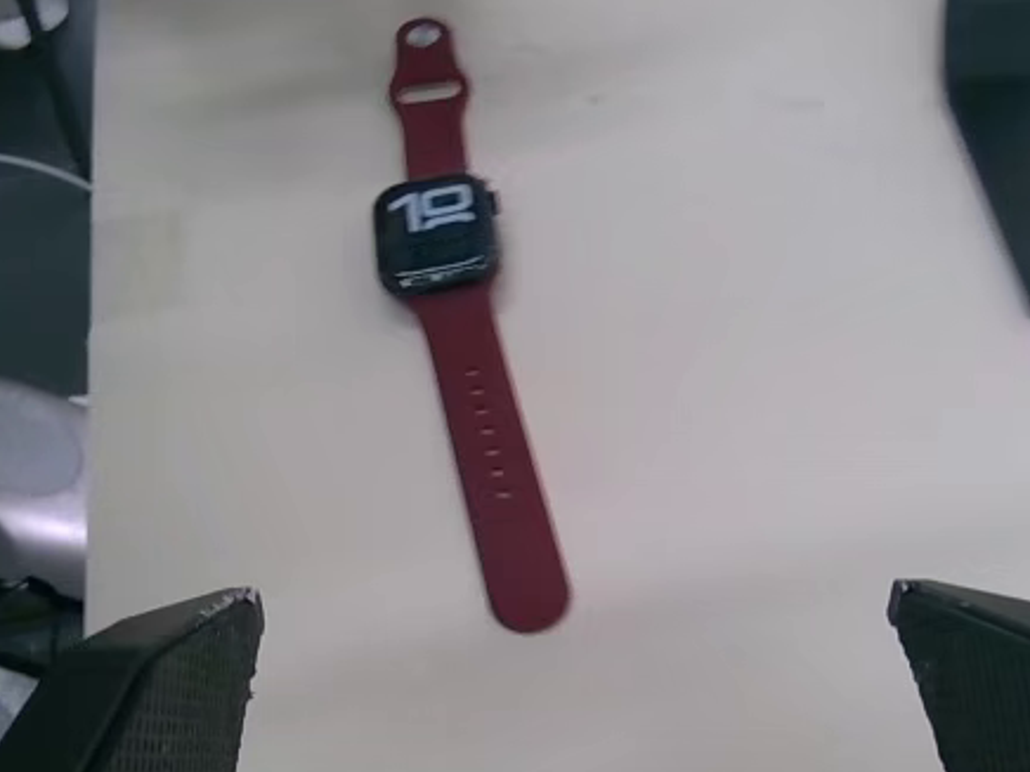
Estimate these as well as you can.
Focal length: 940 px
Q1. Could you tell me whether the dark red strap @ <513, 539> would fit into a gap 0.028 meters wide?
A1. Yep

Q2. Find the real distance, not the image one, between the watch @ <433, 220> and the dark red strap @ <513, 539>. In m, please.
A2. ~0.099 meters

